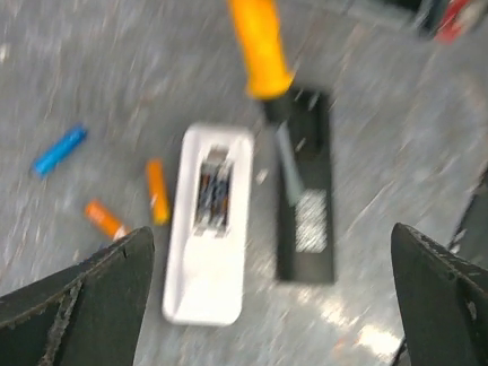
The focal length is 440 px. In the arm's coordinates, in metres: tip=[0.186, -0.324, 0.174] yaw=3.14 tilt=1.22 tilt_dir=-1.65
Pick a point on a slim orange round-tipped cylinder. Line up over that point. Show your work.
Slim orange round-tipped cylinder: at (98, 215)
Spot straight below the gripper: (227, 288)
Gap right in the image ≈ -0.084 m
Gap up in the image ≈ 0.045 m
Image right, in the arm's axes = (cos(yaw), sin(yaw)) = (cos(3.14), sin(3.14)) = (-1.000, 0.002)
Image up, in the arm's axes = (-sin(yaw), cos(yaw)) = (-0.002, -1.000)
Move = gap right · image right + gap up · image up = -0.084 · (-1.000, 0.002) + 0.045 · (-0.002, -1.000) = (0.084, -0.045) m
Target = tip + move = (0.186, -0.324) + (0.084, -0.045) = (0.270, -0.369) m
Distance to move = √(0.084² + (-0.045)²) = 0.095 m
Lined up before moving (within 0.02 m)? 0.095 ≥ 0.02, so no
